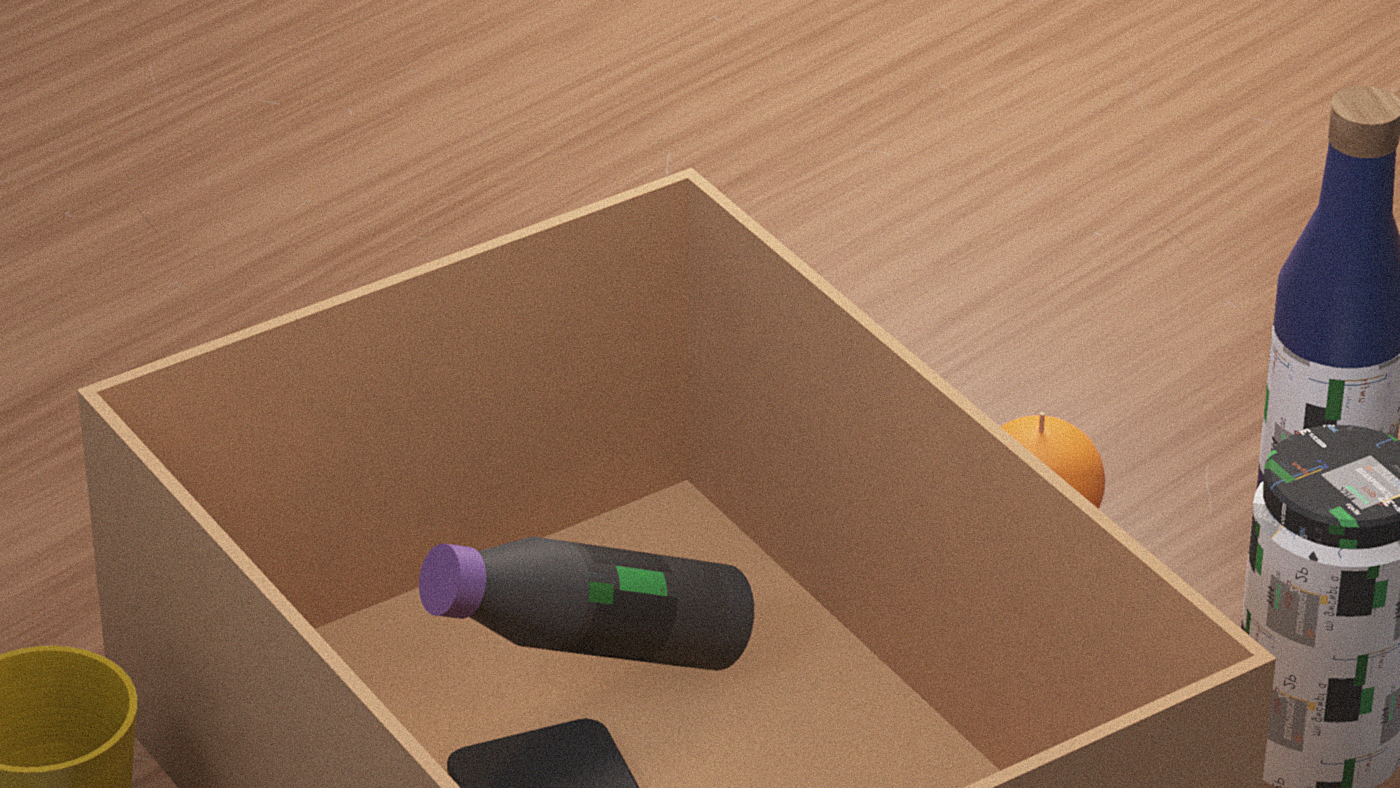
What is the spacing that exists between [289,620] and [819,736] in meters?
0.295

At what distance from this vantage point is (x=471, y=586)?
1762 millimetres

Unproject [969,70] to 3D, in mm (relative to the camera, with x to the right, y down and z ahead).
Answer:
(143, -171, 2263)

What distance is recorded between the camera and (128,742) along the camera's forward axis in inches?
66.97

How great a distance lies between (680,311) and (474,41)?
0.417m

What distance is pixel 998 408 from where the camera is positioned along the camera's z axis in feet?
6.633

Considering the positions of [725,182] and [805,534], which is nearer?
[805,534]

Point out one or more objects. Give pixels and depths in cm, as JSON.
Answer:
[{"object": "bottle", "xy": [595, 600], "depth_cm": 179.0}]

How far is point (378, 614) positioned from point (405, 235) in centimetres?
30.1

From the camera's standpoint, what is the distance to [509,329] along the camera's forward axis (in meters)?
1.858

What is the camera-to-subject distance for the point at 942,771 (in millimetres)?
1810

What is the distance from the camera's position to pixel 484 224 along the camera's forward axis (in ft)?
7.036

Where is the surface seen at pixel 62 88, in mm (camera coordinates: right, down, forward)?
(-335, -160, 2245)

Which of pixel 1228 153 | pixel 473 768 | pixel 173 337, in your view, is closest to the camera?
pixel 473 768

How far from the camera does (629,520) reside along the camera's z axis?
1.947 metres

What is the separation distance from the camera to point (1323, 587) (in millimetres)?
1728

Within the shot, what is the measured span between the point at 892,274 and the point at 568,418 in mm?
265

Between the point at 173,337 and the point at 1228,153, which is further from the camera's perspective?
the point at 1228,153
